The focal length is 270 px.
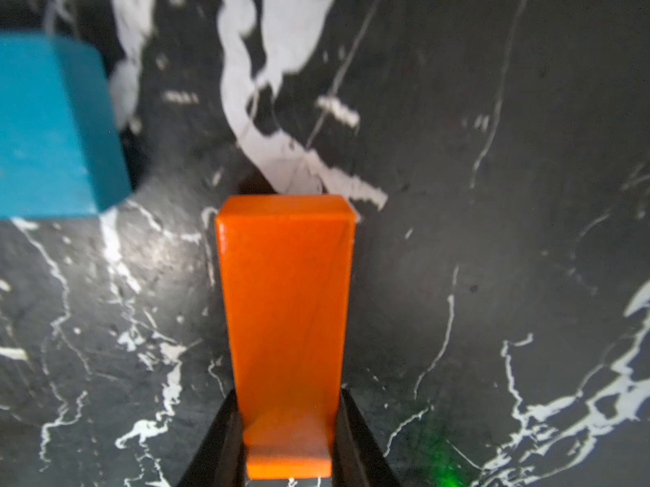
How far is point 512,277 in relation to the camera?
93 millimetres

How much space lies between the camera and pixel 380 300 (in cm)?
8.8

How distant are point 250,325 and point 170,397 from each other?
0.181 feet

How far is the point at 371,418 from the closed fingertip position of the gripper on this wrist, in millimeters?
35

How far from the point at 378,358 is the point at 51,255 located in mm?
103

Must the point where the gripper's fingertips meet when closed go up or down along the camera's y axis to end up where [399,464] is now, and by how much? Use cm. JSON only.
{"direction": "down", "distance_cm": 4.0}

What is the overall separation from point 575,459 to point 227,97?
0.20m

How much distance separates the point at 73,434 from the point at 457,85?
159mm

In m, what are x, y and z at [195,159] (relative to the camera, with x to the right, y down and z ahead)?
(-0.031, -0.019, 0.062)

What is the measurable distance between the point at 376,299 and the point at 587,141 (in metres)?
0.07

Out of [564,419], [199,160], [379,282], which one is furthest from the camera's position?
[564,419]

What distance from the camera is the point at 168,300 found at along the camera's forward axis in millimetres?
75

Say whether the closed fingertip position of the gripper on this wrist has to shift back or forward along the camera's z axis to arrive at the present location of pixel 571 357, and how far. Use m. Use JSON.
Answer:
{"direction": "forward", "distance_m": 0.018}

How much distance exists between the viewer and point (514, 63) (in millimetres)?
67

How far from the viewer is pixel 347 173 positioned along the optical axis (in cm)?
7.0

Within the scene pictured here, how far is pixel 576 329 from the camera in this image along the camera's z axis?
0.349 feet

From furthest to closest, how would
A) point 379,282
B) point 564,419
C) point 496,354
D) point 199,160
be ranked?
1. point 564,419
2. point 496,354
3. point 379,282
4. point 199,160

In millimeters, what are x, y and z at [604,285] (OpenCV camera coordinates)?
(89, 13, 100)

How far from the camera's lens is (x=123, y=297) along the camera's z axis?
0.238 ft

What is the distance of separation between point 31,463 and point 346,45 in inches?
6.71

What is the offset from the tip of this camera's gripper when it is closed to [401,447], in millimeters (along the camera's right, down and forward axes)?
(42, 29, 26)

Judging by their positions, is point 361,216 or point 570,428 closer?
point 361,216

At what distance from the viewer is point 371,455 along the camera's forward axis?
67 millimetres

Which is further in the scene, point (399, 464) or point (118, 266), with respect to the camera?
point (399, 464)

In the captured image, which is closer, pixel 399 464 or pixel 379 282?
pixel 379 282

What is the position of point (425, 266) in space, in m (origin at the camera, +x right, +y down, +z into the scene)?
(0.029, 0.006, 0.085)

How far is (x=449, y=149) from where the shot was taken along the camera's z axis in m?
0.07
